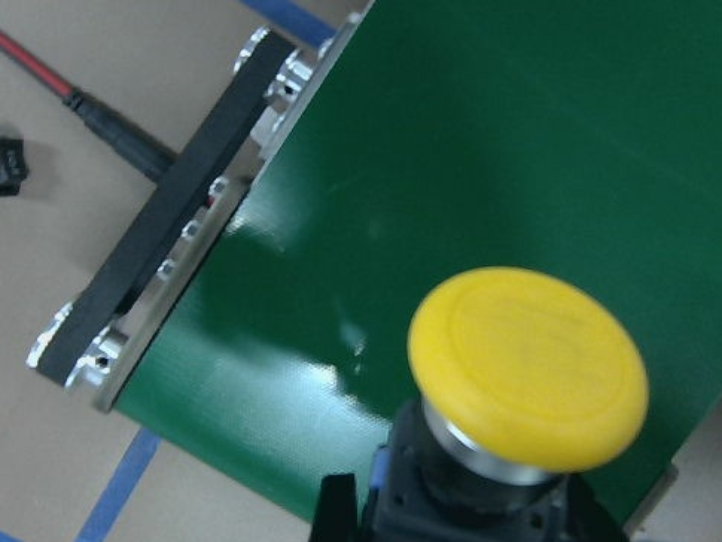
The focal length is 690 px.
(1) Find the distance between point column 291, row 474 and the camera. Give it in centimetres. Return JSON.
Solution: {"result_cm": 20.9}
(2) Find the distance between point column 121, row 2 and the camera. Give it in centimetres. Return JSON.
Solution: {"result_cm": 25.3}
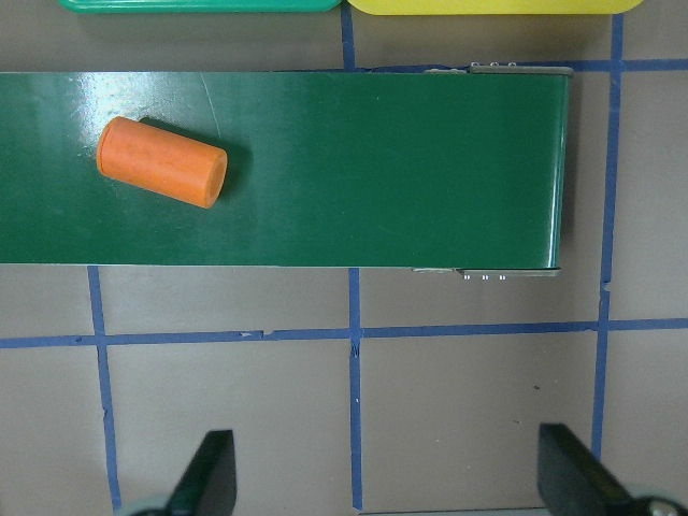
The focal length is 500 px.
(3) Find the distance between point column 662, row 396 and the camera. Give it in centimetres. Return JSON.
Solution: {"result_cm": 49.5}
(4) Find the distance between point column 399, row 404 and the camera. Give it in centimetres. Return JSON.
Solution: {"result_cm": 49.7}
